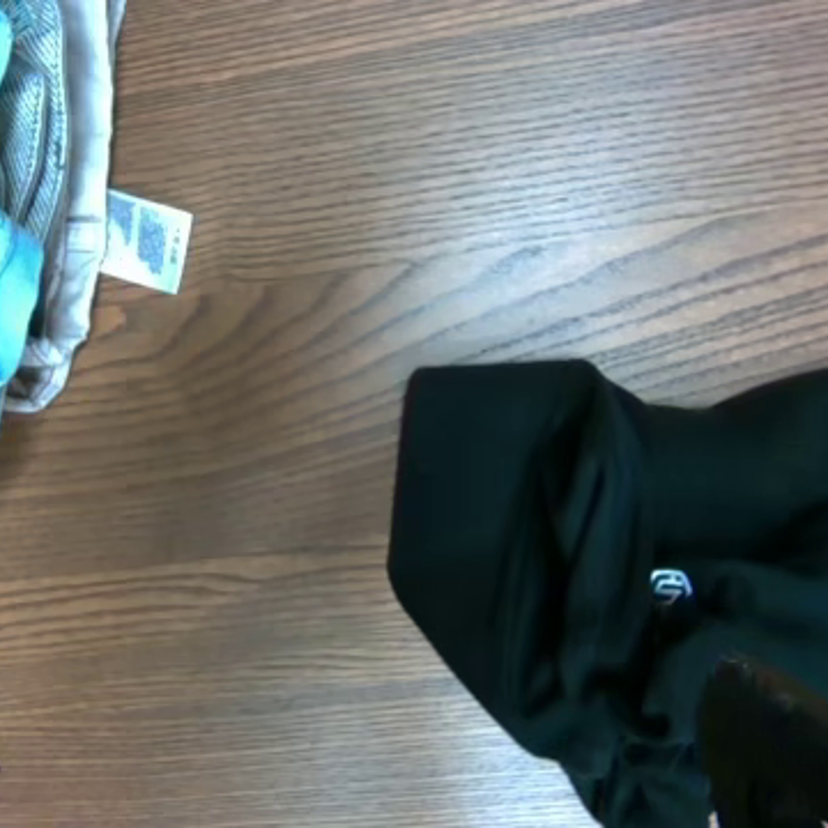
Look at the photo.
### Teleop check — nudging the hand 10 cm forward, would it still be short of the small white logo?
yes

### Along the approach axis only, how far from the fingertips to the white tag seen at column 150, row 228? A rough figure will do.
~26 cm

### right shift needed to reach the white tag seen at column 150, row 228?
no

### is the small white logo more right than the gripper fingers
yes

